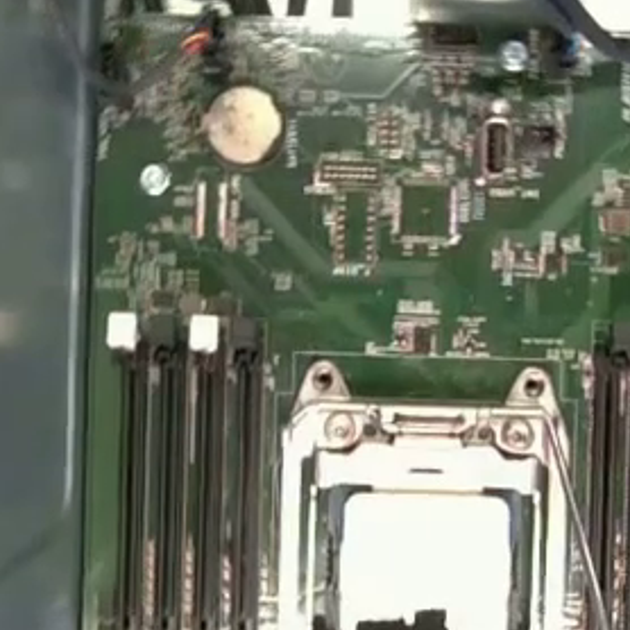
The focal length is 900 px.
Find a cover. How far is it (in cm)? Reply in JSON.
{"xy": [415, 463], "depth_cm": 23.2}
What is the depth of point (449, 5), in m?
0.253
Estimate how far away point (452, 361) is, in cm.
23.9
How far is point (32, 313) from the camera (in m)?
0.205
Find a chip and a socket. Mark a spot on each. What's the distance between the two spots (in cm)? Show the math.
Chip: at (420, 560), depth ≈ 23.1 cm
Socket: at (295, 490), depth ≈ 23.6 cm
Difference in the image plane ≈ 3.6 cm
Depth difference = 23.6 - 23.1 = 0.5 cm
Distance = √(difference in the image plane² + depth difference²) = √(3.6² + 0.5²) = 3.6 cm
